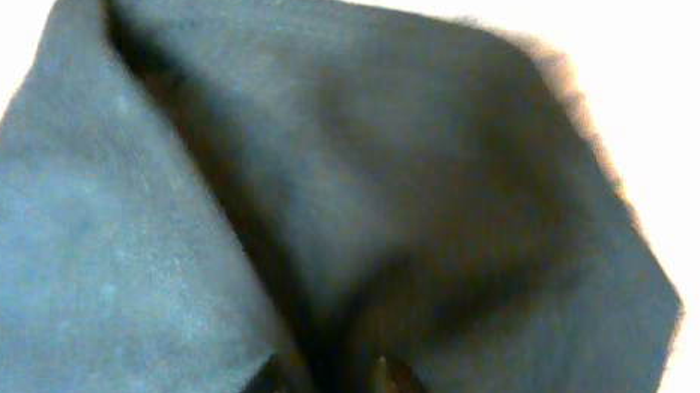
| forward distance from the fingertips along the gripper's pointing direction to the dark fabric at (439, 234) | 44 mm |
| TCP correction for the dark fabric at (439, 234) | Right by 28 mm, up by 9 mm |
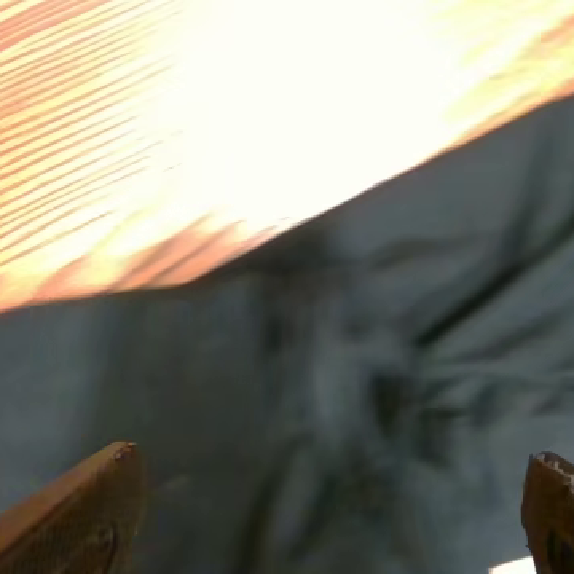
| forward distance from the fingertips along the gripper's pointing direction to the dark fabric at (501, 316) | 146 mm |
